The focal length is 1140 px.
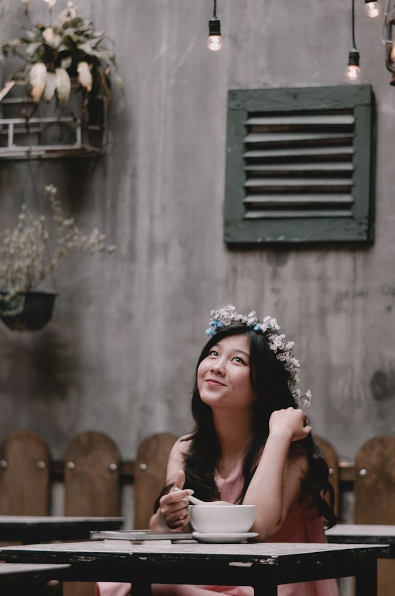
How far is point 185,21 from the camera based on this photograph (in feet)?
18.5

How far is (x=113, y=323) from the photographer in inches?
220

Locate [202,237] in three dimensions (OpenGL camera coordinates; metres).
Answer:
(0.02, 0.29, -5.52)

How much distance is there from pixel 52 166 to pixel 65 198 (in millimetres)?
182

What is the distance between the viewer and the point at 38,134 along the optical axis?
5703 mm

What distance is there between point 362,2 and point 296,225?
3.65 ft

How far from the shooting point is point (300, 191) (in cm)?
538

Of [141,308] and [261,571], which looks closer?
[261,571]

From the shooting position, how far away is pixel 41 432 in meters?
5.61

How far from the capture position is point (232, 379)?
3592 millimetres

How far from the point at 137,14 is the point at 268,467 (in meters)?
3.10

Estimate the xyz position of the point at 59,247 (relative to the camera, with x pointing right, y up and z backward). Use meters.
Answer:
(-0.69, 0.25, -5.66)

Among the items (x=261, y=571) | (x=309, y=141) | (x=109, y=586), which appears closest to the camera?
(x=261, y=571)

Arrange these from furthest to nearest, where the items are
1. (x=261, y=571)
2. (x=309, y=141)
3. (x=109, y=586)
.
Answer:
(x=309, y=141) → (x=109, y=586) → (x=261, y=571)

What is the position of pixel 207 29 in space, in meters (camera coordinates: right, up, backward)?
(0.05, 1.32, -5.58)

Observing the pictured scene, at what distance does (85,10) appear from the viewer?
18.8 ft

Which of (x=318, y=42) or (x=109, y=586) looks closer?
(x=109, y=586)

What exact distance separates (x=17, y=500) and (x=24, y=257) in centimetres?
117

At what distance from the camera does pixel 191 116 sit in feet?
18.2

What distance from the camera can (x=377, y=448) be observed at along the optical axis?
5.07m

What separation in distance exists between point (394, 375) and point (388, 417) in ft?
0.64

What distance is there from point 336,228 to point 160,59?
4.09 feet
